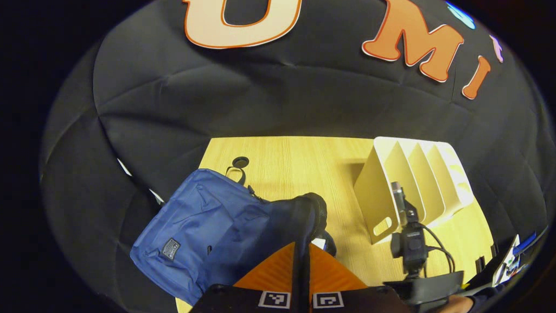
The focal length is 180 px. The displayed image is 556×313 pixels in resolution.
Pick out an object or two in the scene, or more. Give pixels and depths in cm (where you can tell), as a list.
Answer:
- blue schoolbag (195, 240): 27.1 cm
- small black ring (240, 162)
- white bookshelf (412, 180): 32.1 cm
- wooden table (287, 164): 55.9 cm

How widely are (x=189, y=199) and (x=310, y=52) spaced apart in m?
0.479

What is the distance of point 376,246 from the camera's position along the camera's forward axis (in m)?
0.343

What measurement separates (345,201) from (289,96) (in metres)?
0.385

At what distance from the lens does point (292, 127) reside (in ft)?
1.977

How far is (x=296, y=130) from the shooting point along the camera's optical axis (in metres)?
0.612

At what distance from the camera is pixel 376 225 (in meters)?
0.348

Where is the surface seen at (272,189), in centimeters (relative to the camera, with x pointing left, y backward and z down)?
(1.7, -49.3, 10.7)

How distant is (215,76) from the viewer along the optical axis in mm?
420

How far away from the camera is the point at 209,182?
36.4cm

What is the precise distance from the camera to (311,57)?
0.373 metres

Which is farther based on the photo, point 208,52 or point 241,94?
point 241,94

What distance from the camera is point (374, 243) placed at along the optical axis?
1.115 ft

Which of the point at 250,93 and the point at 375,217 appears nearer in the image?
the point at 375,217

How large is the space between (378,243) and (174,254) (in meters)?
0.484

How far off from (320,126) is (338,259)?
478 mm

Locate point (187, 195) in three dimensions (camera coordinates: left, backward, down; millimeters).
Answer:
(199, -332, 89)

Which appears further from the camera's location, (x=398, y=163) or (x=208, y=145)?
(x=208, y=145)
